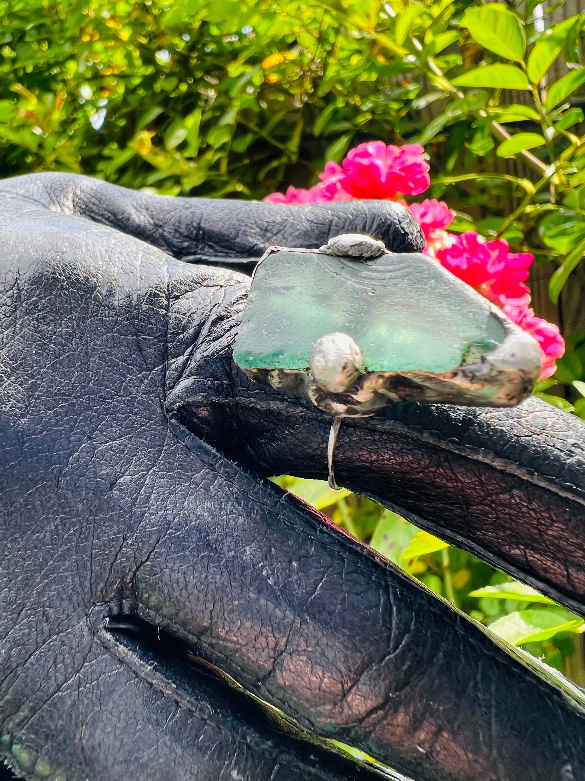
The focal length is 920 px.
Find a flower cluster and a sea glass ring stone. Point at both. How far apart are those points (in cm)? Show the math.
Flower cluster: at (433, 221), depth ≈ 25.9 cm
Sea glass ring stone: at (379, 333), depth ≈ 15.5 cm
Difference in the image plane ≈ 4.6 cm
Depth difference = 25.9 - 15.5 = 10.4 cm
Total distance = sqrt(difference in the image plane^2 + depth difference^2) = sqrt(4.6^2 + 10.4^2) = 11.4 cm
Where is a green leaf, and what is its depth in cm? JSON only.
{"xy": [512, 593], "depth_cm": 24.3}
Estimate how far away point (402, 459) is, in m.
0.169
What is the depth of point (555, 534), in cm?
16.4
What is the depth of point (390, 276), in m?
0.161
